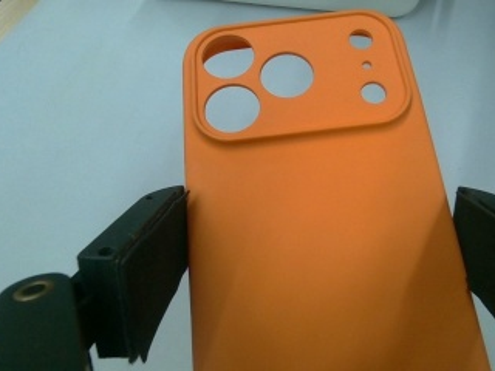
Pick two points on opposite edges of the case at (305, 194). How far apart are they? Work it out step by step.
Physical size ≈ 6.7 cm
Opposite edges: (189, 200), (443, 189)
Size in the image = √((443 − 189)² + (200 − 189)²) = 254 px
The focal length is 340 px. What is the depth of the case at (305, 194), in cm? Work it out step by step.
Depth = focal length × physical size ÷ size in the image = 340 × 6.7 ÷ 254 = 9.0 cm
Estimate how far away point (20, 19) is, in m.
0.353
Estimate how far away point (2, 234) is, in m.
0.243
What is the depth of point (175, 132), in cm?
26.0
